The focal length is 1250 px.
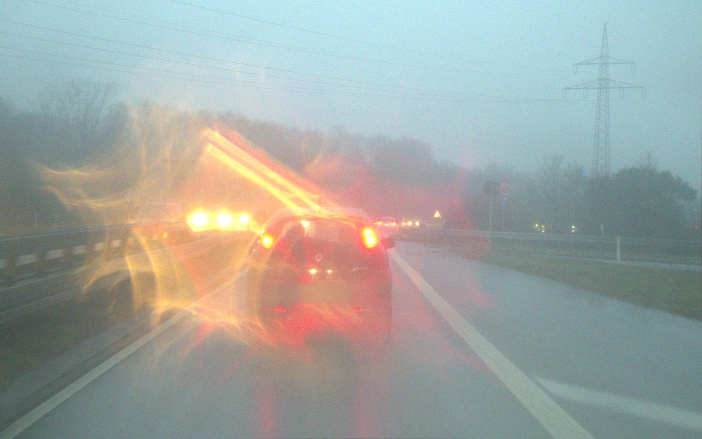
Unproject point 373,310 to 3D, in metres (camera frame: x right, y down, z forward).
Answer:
(0.26, 0.99, 12.98)

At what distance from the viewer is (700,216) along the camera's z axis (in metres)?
17.5

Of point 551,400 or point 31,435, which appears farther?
point 551,400

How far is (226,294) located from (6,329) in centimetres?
221

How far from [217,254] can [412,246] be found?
202cm

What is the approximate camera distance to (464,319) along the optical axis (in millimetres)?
16803

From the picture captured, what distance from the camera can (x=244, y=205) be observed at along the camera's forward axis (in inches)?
507

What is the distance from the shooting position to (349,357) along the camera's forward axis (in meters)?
12.9

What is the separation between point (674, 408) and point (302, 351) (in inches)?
177

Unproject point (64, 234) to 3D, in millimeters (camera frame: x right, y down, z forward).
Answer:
(-14139, 951, 62339)

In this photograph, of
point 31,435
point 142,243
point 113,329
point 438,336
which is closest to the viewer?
point 31,435

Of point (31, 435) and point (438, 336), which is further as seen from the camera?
point (438, 336)

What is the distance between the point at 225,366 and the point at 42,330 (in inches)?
73.9

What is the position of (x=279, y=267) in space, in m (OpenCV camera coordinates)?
(-0.72, 0.54, 12.92)

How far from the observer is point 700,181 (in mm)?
17483

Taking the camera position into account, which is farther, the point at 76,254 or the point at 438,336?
the point at 76,254

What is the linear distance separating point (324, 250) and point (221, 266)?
3.51ft

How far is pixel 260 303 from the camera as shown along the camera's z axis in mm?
12934

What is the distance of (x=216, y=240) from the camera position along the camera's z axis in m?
12.7

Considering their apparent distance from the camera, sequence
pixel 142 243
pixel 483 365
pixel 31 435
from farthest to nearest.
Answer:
1. pixel 142 243
2. pixel 483 365
3. pixel 31 435

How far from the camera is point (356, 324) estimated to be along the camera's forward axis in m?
12.9

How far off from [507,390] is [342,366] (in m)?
2.74

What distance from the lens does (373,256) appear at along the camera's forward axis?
13.0m
